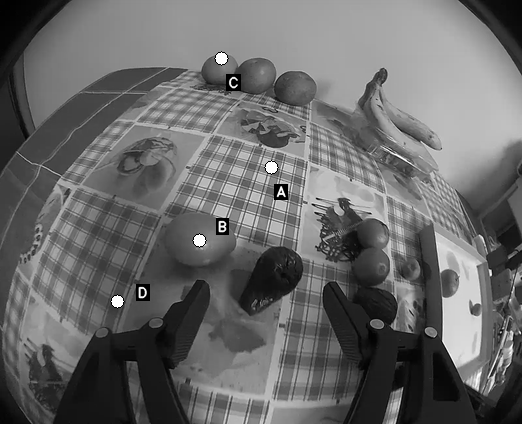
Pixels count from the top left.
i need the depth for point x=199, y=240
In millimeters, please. around 129 mm
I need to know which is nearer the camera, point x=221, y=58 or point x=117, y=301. point x=117, y=301
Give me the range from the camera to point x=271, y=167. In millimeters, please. around 219 mm
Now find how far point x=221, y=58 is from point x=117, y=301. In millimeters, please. around 411 mm
